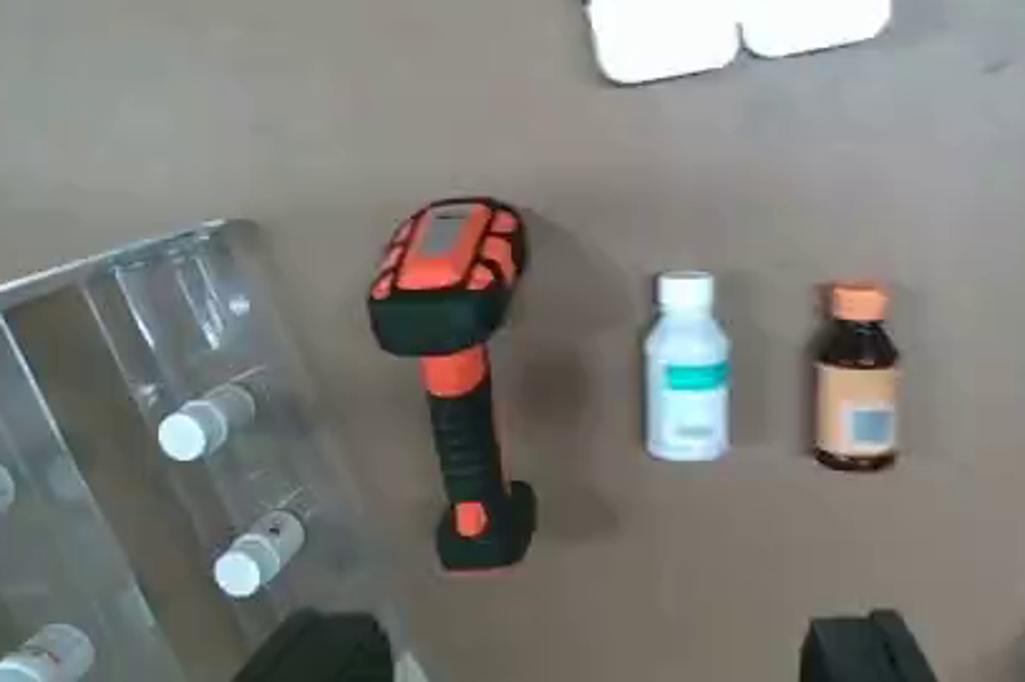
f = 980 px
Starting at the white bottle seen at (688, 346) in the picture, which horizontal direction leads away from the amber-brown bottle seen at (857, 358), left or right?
Left.

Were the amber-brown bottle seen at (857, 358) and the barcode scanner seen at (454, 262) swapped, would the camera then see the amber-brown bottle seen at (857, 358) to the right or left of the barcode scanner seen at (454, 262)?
Left.

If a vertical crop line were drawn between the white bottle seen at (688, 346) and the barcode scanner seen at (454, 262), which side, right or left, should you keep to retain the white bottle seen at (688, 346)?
Right.

